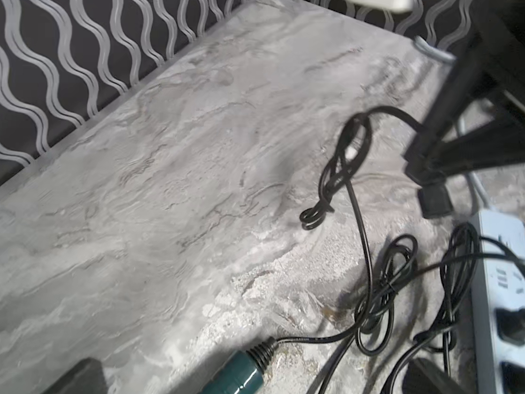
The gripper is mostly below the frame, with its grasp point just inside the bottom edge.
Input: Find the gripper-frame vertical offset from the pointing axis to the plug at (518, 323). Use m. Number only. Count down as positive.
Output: 0.111
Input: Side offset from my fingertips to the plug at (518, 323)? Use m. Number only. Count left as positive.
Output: -0.211
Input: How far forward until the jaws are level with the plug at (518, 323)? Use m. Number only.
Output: 0.122
